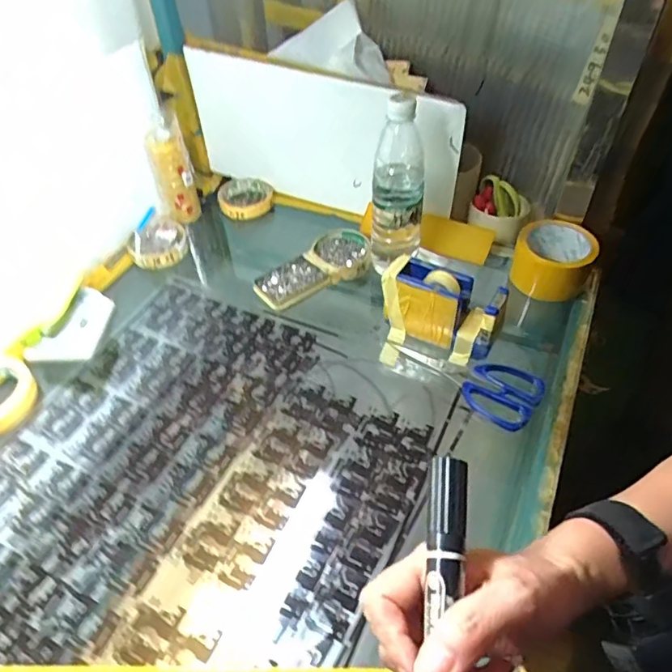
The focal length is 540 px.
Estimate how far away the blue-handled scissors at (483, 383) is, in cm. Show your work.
Edge pixels: (387, 341), (530, 419)
Real size parallel to the image plane ≈ 18.2 cm
Size in pixels = √((530 - 387)² + (419 - 341)²) = 163 px
Distance = focal length × real size / size in pixels = 540 × 18.2 / 163 = 60.3 cm
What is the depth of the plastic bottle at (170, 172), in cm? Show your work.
Edge pixels: (162, 107), (192, 223)
Real size parallel to the image plane ≈ 17.6 cm
Size in pixels = √((192 - 162)² + (223 - 107)²) = 120 px
Distance = focal length × real size / size in pixels = 540 × 17.6 / 120 = 79.2 cm
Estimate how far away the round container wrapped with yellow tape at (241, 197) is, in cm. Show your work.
Edge pixels: (217, 199), (273, 199)
Real size parallel to the image plane ≈ 9.0 cm
Size in pixels = 273 - 217 = 56 px
Distance = focal length × real size / size in pixels = 540 × 9.0 / 56 = 86.8 cm
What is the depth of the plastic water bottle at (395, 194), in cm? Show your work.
Edge pixels: (400, 92), (394, 260)
Real size parallel to the image plane ≈ 20.3 cm
Size in pixels = √((400 - 394)² + (260 - 92)²) = 168 px
Distance = focal length × real size / size in pixels = 540 × 20.3 / 168 = 65.2 cm
